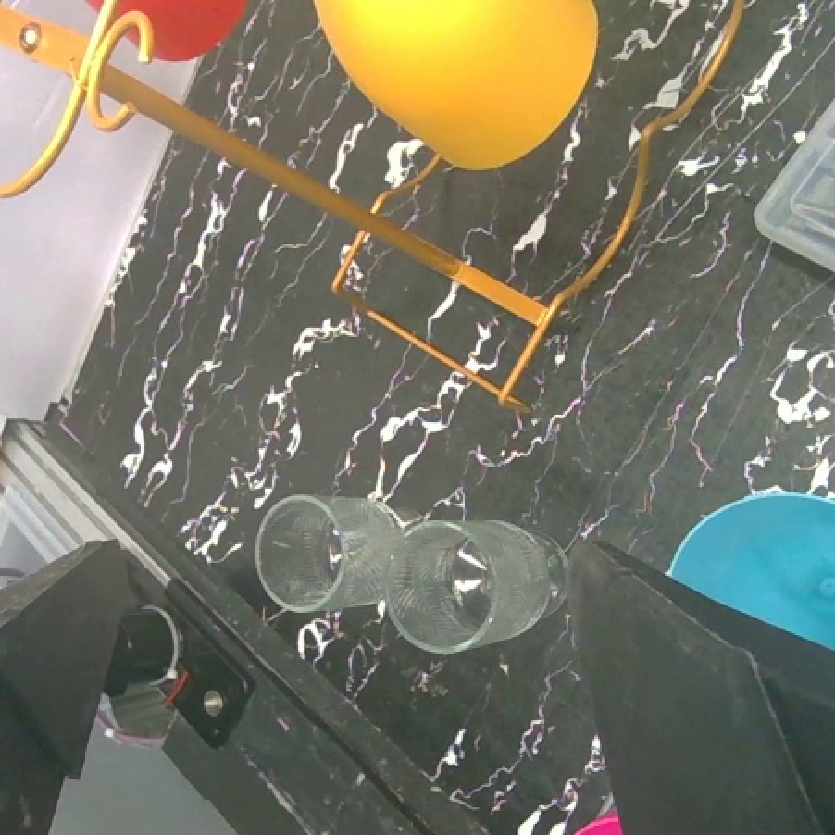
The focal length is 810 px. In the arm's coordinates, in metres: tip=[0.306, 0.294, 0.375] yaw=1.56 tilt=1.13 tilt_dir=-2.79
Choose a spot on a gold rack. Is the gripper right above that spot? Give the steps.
Gold rack: at (73, 50)
Going straight down, the gripper lands at: (727, 556)
Gap right in the image ~ -0.114 m
Gap up in the image ~ 0.160 m
Image right, in the arm's axes = (cos(yaw), sin(yaw)) = (cos(1.56), sin(1.56)) = (0.011, 1.000)
Image up, in the arm's axes = (-sin(yaw), cos(yaw)) = (-1.000, 0.011)
Move = gap right * image right + gap up * image up = -0.114 * (0.011, 1.000) + 0.160 * (-1.000, 0.011) = (-0.161, -0.112) m
Goal = tip + move = (0.306, 0.294) + (-0.161, -0.112) = (0.145, 0.182) m
Length of the move = sqrt((-0.161)**2 + (-0.112)**2) = 0.196 m
Lined up (within 0.02 m)? 0.196 >= 0.02, so no
